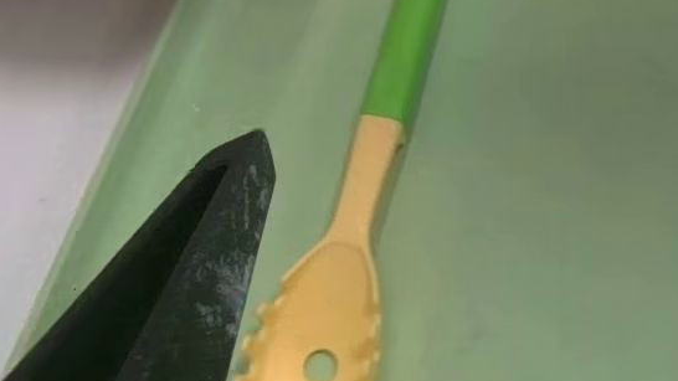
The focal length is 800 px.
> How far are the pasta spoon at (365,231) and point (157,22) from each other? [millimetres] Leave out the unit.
117
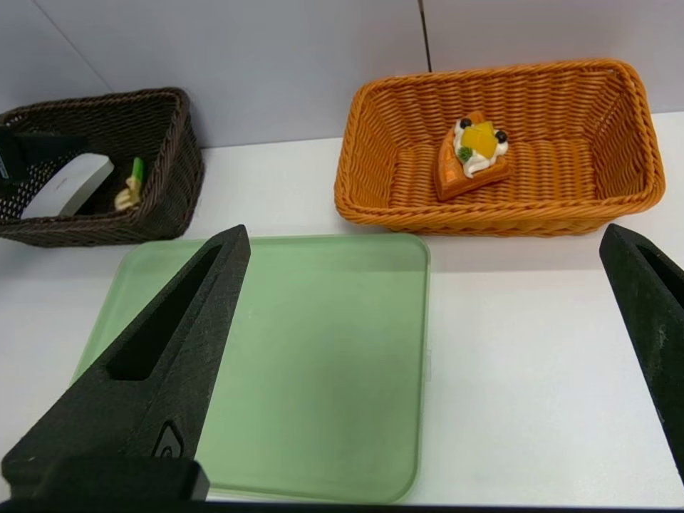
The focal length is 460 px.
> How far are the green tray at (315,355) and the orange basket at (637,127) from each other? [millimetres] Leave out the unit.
376
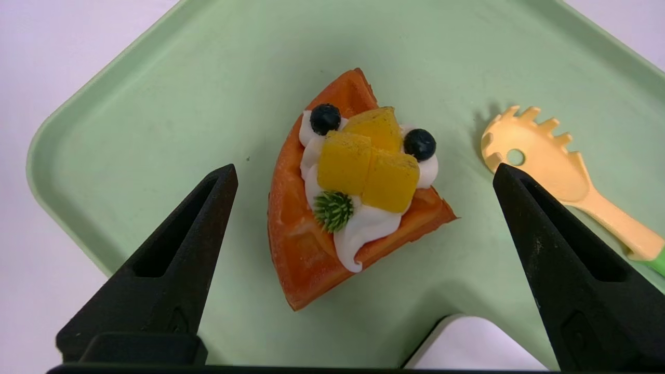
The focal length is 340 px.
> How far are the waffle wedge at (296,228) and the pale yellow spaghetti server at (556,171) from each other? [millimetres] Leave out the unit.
132
